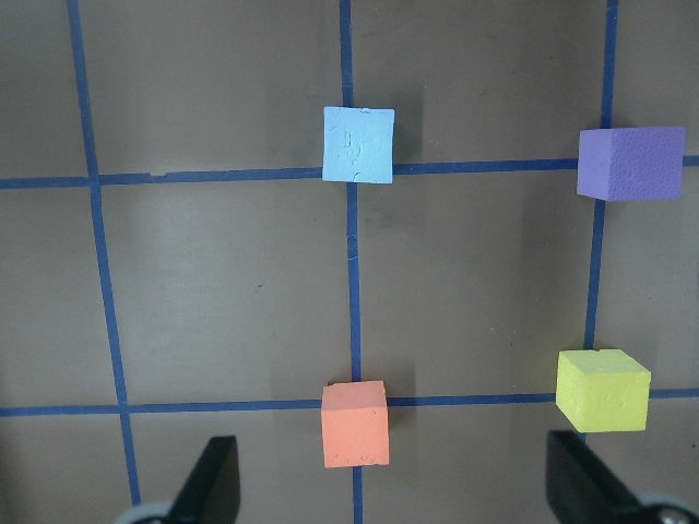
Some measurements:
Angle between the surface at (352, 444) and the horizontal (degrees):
2
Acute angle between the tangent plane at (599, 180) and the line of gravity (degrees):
1
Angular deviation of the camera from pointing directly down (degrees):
13
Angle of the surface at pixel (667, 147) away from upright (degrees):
86
